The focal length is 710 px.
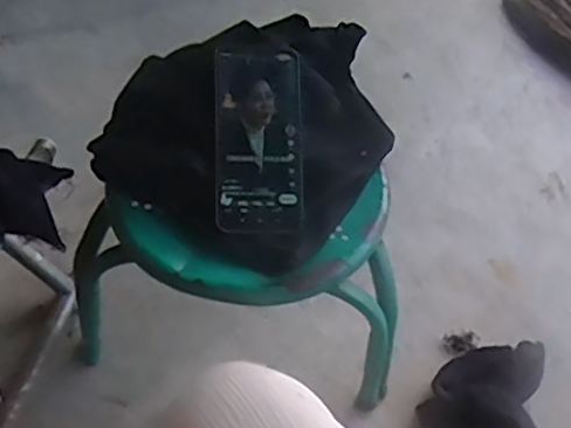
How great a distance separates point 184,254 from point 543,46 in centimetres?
82.8

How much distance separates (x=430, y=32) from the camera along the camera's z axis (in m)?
1.21

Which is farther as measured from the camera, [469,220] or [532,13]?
[532,13]

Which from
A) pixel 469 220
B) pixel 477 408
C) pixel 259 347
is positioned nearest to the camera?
pixel 477 408

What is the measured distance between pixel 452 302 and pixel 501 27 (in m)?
0.56

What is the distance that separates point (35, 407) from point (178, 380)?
155 mm

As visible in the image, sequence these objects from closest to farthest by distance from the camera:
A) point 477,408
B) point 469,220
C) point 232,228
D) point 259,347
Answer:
point 232,228 → point 477,408 → point 259,347 → point 469,220

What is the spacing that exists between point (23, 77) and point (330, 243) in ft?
2.22

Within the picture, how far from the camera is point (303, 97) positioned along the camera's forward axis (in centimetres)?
66.5

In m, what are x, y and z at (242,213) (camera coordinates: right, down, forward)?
(-0.037, -0.001, 0.623)

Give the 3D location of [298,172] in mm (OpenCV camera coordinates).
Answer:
(12, -37, 643)

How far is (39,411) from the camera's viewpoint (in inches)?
29.79

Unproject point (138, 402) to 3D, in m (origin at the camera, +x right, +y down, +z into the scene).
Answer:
(-0.163, 0.210, 0.789)

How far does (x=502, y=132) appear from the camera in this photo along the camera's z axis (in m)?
1.07

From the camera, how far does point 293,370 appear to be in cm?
83.9

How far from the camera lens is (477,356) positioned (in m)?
0.80

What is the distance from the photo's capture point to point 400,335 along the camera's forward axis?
87.3 centimetres

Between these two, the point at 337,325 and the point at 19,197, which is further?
the point at 337,325

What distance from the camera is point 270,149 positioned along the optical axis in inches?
25.06

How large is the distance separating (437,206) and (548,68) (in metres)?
0.37

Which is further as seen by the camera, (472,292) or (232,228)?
(472,292)

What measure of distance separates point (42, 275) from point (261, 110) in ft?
1.15

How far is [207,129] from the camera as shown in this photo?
62.6cm
